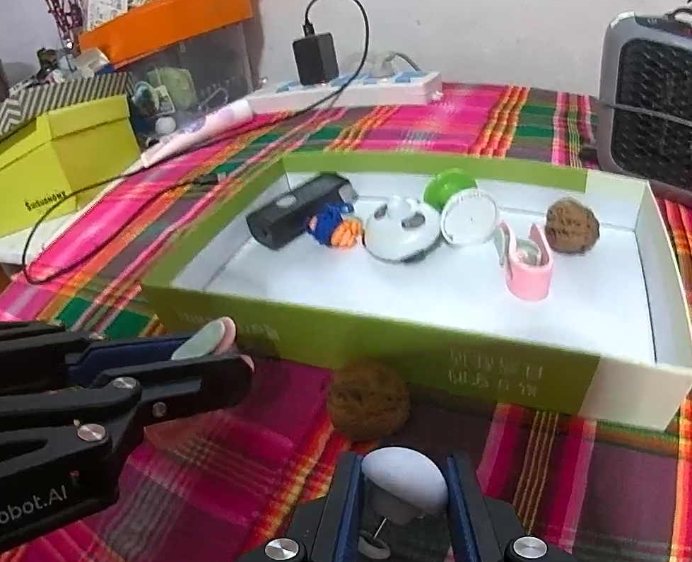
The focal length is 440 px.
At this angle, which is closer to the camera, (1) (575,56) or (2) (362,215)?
(2) (362,215)

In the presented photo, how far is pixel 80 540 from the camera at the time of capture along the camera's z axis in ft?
0.449

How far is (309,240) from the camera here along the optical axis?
0.264 metres

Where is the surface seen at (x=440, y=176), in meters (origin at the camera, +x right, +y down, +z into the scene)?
(0.051, -0.059, 0.235)

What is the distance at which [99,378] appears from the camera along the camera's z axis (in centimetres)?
11.1

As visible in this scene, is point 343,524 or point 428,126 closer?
point 343,524

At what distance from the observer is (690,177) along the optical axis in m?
0.218

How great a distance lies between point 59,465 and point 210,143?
1.558 feet

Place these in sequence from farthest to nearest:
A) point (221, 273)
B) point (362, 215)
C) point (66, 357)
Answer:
point (362, 215)
point (221, 273)
point (66, 357)

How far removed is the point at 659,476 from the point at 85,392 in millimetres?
186

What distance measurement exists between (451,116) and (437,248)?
0.243 m

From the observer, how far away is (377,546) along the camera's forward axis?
0.361ft

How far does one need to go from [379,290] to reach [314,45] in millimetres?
408

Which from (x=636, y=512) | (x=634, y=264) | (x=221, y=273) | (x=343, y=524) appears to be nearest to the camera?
(x=343, y=524)

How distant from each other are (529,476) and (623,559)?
0.045 meters

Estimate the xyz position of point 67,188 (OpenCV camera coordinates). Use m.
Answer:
(-0.331, -0.123, 0.434)

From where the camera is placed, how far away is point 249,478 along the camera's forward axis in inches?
5.89

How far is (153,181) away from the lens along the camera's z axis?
1.422ft

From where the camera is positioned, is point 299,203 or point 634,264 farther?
point 299,203

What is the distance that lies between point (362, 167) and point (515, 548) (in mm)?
248

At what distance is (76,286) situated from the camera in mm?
303

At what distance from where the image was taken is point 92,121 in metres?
0.451

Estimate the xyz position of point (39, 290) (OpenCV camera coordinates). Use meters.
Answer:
(-0.274, -0.005, 0.320)
